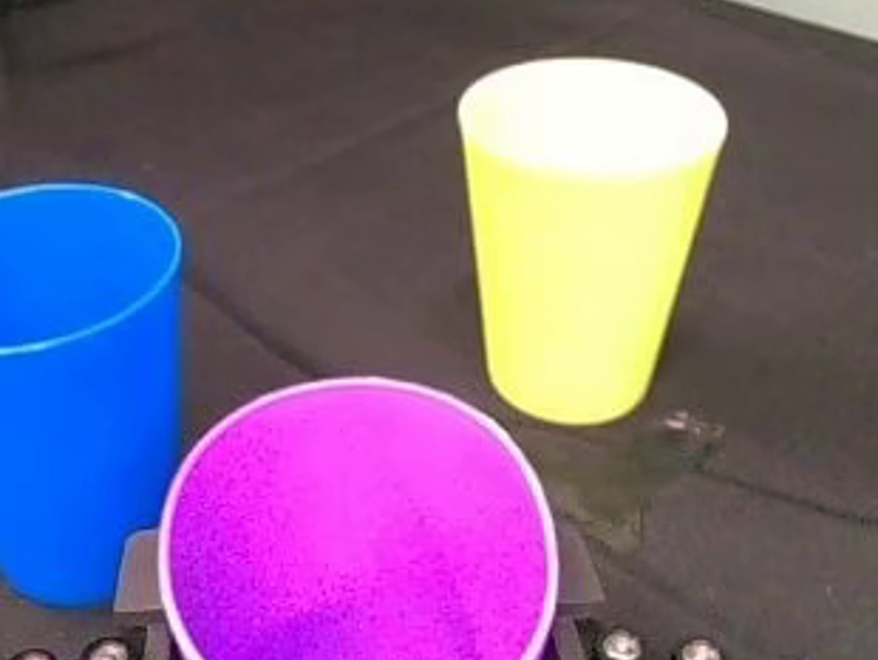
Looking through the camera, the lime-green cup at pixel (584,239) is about 26 centimetres away.
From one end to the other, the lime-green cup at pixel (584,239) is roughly 10 centimetres.
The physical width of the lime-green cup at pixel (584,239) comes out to 5 centimetres.
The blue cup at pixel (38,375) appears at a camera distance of 21 centimetres.
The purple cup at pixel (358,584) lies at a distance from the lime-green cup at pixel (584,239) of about 10 centimetres.
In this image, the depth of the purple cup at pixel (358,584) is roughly 19 centimetres.
